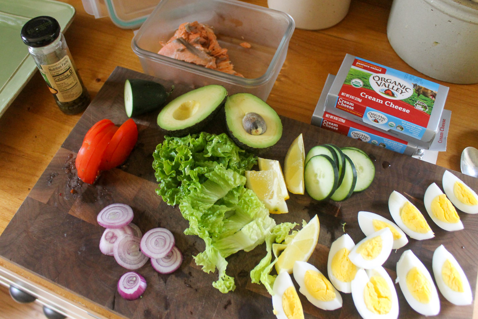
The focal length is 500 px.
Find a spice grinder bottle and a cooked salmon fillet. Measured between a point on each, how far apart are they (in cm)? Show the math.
Spice grinder bottle: pixel (55, 63), depth ≈ 51.1 cm
Cooked salmon fillet: pixel (198, 48), depth ≈ 58.8 cm
Offset across the image ≈ 14.3 cm
Depth offset = 58.8 − 51.1 = 7.7 cm
Distance = √(offset across the image² + depth offset²) = √(14.3² + 7.7²) = 16.2 cm
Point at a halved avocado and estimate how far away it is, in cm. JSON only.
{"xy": [191, 110], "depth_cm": 53.1}
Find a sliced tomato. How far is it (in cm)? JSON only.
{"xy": [93, 153], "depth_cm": 50.2}
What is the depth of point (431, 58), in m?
0.590
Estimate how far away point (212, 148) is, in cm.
49.8
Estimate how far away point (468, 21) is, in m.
0.521
